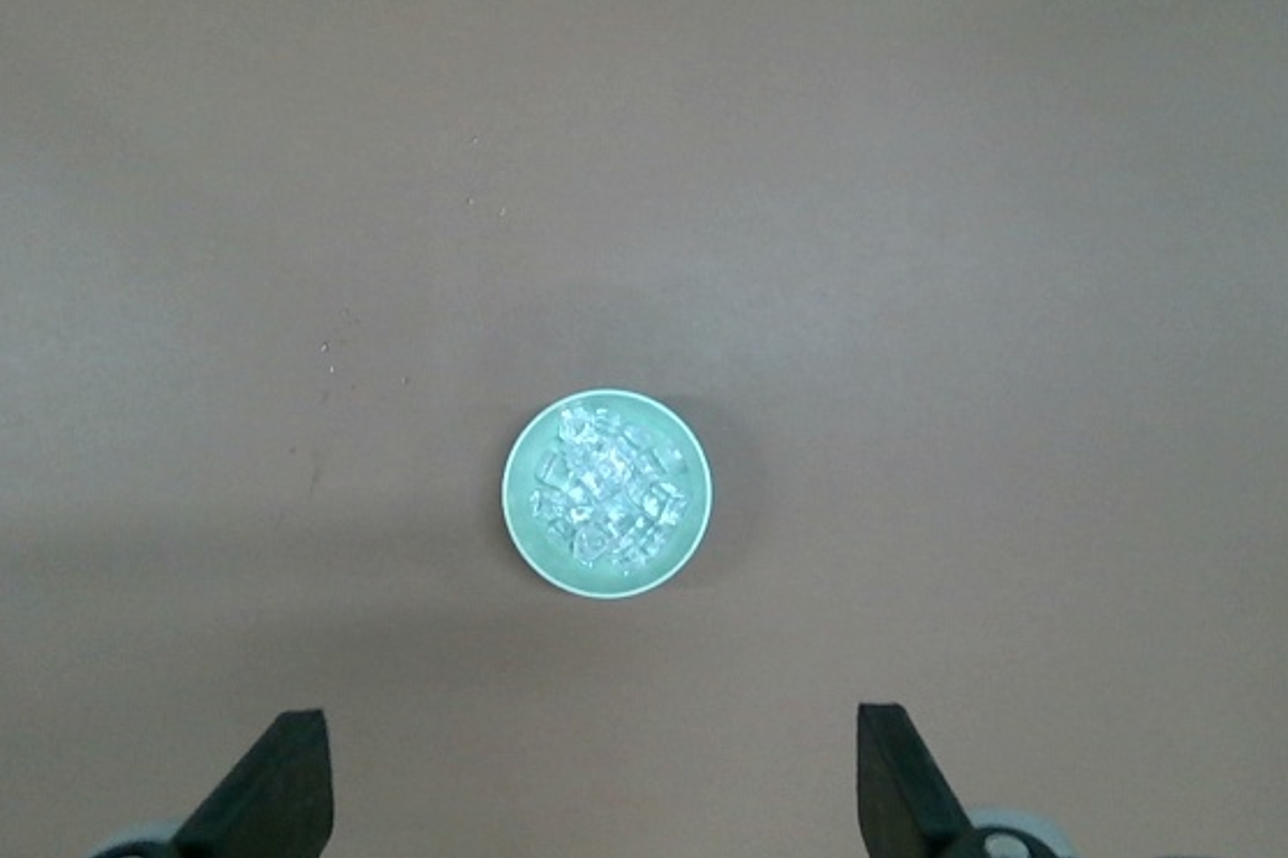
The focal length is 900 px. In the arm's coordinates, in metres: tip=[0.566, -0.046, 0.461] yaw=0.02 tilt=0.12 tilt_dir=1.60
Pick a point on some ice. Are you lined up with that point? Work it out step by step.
Ice: pixel (607, 493)
Where the gripper would land: (632, 488)
Offset right in the image ≈ -0.017 m
Offset up in the image ≈ -0.003 m
Image right, in the arm's axes = (cos(yaw), sin(yaw)) = (cos(0.02), sin(0.02)) = (1.000, 0.020)
Image up, in the arm's axes = (-sin(yaw), cos(yaw)) = (-0.020, 1.000)
Move = offset right × image right + offset up × image up = -0.017 × (1.000, 0.020) + (-0.003) × (-0.020, 1.000) = (-0.017, -0.003) m
New position = tip + move = (0.566, -0.046) + (-0.017, -0.003) = (0.549, -0.049) m
Length of the move = √((-0.017)² + (-0.003)²) = 0.017 m
Lined up (within 0.02 m)? 0.017 < 0.02, so yes
